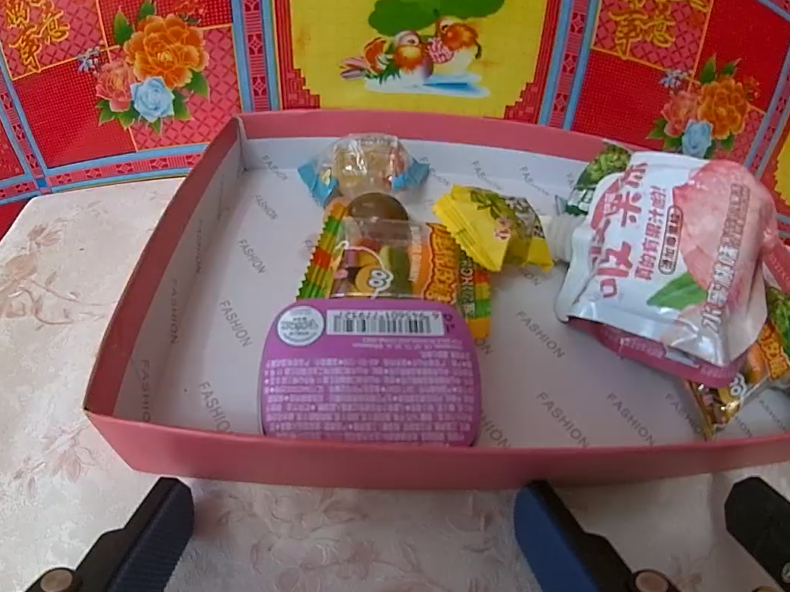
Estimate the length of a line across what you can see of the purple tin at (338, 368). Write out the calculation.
Actual span: about 5.8 cm
Edge pixels: (261, 366), (479, 373)
Span in pixels = sqrt((479 - 261)^2 + (373 - 366)^2) = 218 px
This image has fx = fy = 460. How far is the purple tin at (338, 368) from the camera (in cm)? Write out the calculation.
Distance = focal length * actual span / span in pixels = 460 * 5.8 / 218 = 12.2 cm
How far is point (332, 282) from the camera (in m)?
0.14
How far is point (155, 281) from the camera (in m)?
0.14
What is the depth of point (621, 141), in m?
0.20
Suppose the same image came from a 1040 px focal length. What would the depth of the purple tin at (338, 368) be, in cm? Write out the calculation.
Distance = focal length * actual span / span in pixels = 1040 * 5.8 / 218 = 27.7 cm
